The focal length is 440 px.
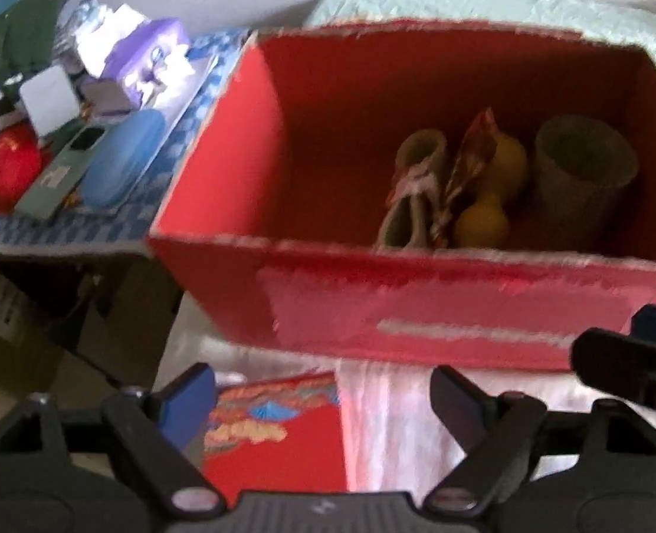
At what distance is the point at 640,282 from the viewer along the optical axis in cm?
15.2

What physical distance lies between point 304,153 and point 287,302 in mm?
210

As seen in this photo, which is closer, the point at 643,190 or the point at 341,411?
the point at 341,411

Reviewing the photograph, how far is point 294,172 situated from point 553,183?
0.223 meters

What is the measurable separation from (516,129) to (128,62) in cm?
48.9

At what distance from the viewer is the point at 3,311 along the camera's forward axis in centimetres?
103.2

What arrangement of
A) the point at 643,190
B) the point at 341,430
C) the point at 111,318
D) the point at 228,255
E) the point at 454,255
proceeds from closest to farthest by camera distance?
1. the point at 454,255
2. the point at 228,255
3. the point at 341,430
4. the point at 643,190
5. the point at 111,318

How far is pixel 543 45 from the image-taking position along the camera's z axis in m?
0.253

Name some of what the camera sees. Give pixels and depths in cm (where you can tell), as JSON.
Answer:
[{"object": "cluttered side table", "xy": [77, 221], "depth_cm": 44.2}, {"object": "crumpled patterned packet", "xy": [477, 151], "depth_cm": 27.4}, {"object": "yellow gourd-shaped toy", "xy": [490, 203], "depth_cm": 29.0}, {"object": "green cloth", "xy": [12, 44], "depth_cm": 45.9}, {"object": "red plush", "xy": [3, 165], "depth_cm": 46.6}, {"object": "dark cup", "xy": [581, 174]}]

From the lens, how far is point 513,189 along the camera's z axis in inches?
11.50

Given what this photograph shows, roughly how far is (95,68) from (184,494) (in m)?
0.617

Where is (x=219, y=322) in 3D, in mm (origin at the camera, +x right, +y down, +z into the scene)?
(-70, 36, 276)

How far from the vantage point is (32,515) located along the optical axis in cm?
4.7

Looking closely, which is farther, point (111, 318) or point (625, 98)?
point (111, 318)

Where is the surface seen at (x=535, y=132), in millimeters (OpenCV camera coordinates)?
(170, -110, 319)

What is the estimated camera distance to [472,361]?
0.255 meters

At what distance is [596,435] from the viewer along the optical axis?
73mm

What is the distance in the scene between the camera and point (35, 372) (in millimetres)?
1159
